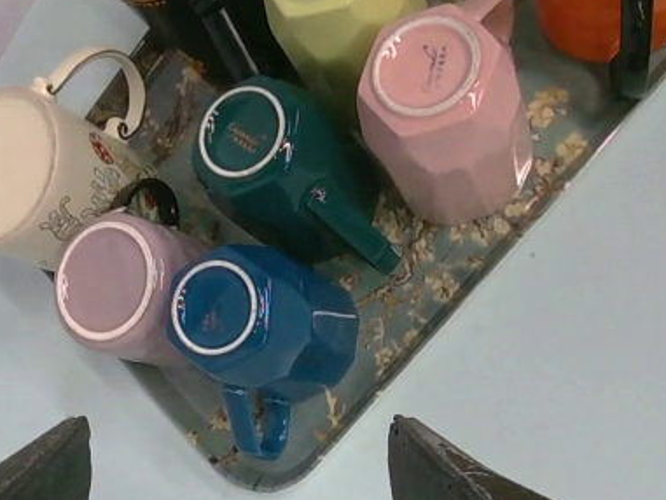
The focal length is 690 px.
1. To push the dark mug seen at [278, 166] away from the cream mug seen at [28, 172], which side of the dark mug seen at [278, 166] does my hand go on, right or left, from the camera's view?
left
2. Is the blossom-patterned metal tray seen at [574, 111] most distant from the right or left edge of the photo?
left
3. If I poke the right side of the faceted pink mug seen at [441, 105], as seen in the image, does it move closer to the dark mug seen at [278, 166]?
yes
4. If a pan meant to centre the faceted pink mug seen at [441, 105] went the right way but far too far, which edge of the view would the faceted pink mug seen at [441, 105] drift toward, left or right?
left
5. If the camera rolled a full turn around its lens axis, which side of the image would the blossom-patterned metal tray seen at [574, 111] be on, right or left?
right
6. From which side should air be blown at the cream mug seen at [28, 172] to move it toward the photo's middle, right or left?
left
